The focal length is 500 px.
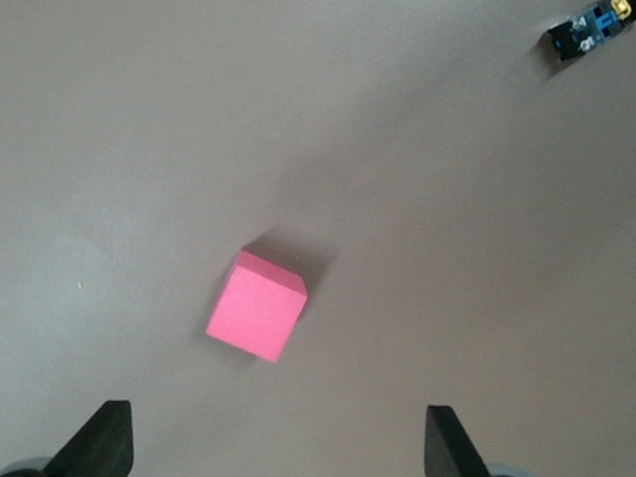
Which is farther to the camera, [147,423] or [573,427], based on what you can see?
[573,427]

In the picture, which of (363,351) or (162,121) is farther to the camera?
(363,351)

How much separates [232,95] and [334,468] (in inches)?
14.00

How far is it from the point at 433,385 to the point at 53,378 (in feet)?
1.131

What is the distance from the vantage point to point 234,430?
1.506ft

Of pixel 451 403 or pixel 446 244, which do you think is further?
pixel 451 403

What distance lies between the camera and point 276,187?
0.420 metres

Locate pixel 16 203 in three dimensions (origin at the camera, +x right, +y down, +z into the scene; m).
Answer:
(-0.247, -0.028, 0.402)

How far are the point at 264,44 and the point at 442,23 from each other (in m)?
0.145

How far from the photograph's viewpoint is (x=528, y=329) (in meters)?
0.468

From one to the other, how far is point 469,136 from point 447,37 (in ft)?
0.272

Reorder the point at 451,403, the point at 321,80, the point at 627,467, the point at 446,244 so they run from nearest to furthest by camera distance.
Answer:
the point at 321,80
the point at 446,244
the point at 451,403
the point at 627,467

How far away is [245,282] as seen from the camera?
1.222 ft

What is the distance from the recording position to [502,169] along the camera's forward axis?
17.16 inches

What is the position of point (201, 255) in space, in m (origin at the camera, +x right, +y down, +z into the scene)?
(-0.100, 0.014, 0.425)

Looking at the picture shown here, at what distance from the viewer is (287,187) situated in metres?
0.421

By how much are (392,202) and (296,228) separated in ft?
0.279

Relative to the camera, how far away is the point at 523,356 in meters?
0.473

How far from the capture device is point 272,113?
0.408 metres

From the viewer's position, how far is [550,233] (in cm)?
45.2

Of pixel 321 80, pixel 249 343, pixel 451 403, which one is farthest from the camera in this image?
pixel 451 403

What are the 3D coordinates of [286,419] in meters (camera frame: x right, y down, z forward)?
(-0.030, 0.169, 0.462)
